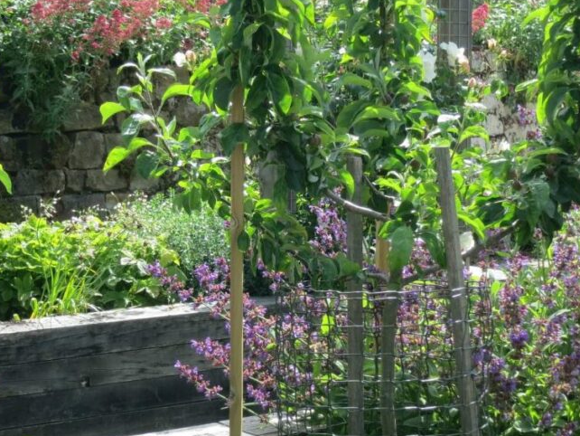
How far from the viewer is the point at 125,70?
6828mm

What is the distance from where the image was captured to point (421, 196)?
3548mm

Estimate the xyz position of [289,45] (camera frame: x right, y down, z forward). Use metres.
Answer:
(0.00, -0.64, 3.91)

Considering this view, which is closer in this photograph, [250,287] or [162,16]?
[250,287]

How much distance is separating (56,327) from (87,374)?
0.26 meters

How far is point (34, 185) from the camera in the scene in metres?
6.58

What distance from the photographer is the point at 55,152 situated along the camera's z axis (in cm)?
664

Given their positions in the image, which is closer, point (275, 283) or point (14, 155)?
point (275, 283)

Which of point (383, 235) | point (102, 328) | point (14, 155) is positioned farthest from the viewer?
point (14, 155)

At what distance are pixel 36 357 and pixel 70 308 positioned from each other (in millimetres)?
383

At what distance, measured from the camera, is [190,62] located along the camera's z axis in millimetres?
4260

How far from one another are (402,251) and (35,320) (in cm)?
202

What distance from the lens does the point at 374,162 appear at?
3.77 meters

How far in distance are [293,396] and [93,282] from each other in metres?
1.47

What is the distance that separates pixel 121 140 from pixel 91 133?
20 cm

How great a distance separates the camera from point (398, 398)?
13.0 ft

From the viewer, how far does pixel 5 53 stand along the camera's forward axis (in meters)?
6.52

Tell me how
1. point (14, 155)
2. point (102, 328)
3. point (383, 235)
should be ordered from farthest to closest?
point (14, 155), point (102, 328), point (383, 235)

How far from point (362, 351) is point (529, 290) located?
3.72 feet

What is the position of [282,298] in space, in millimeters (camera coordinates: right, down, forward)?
(-29, 302, 3966)

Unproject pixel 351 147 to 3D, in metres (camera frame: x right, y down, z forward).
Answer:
(0.21, -0.24, 3.59)

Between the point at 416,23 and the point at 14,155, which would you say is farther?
the point at 14,155

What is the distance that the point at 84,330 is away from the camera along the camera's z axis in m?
4.60
